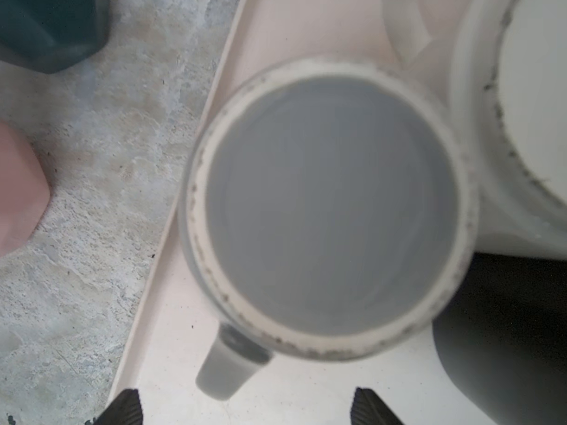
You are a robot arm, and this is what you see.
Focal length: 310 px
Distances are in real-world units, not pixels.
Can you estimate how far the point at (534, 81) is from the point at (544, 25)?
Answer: 1.2 centimeters
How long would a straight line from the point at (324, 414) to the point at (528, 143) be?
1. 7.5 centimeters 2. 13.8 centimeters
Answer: 2. 13.8 centimeters
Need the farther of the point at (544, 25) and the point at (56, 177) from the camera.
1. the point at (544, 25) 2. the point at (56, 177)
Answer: 2. the point at (56, 177)
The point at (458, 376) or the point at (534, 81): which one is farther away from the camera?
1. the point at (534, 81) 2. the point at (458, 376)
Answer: 2. the point at (458, 376)
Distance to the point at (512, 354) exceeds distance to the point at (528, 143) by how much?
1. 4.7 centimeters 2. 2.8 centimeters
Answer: 2. 2.8 centimeters
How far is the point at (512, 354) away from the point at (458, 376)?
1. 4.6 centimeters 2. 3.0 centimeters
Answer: 1. 4.6 centimeters
